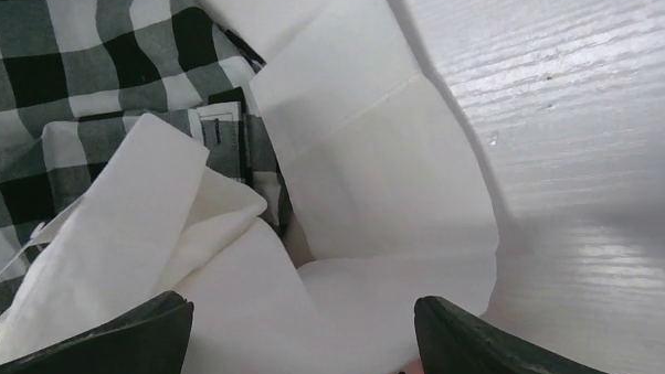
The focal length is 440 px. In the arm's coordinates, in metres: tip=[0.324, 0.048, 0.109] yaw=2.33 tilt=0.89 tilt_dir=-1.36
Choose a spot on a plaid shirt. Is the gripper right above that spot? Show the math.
Plaid shirt: pixel (82, 55)
Spot straight below the gripper: (448, 224)
Gap right in the picture ≈ -0.312 m
Gap up in the picture ≈ 0.068 m
Picture right, in the arm's axes = (cos(yaw), sin(yaw)) = (cos(2.33), sin(2.33)) = (-0.688, 0.725)
Picture up, in the arm's axes = (-sin(yaw), cos(yaw)) = (-0.725, -0.688)
Move = gap right × picture right + gap up × picture up = -0.312 × (-0.688, 0.725) + 0.068 × (-0.725, -0.688) = (0.165, -0.273) m
Target = tip + move = (0.324, 0.048) + (0.165, -0.273) = (0.489, -0.225) m
Length of the move = √(0.165² + (-0.273)²) = 0.319 m
Lined up (within 0.02 m)? 0.319 ≥ 0.02, so no
